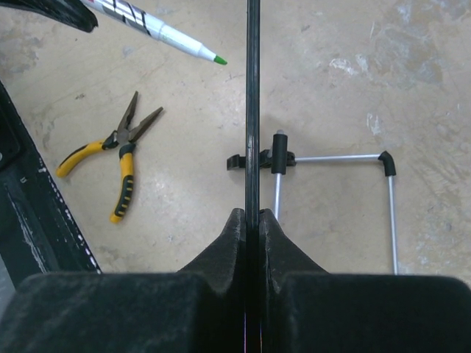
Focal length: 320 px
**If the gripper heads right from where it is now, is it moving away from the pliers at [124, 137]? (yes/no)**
Yes.

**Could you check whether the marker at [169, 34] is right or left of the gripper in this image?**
left

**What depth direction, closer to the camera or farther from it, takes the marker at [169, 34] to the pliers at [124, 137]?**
farther

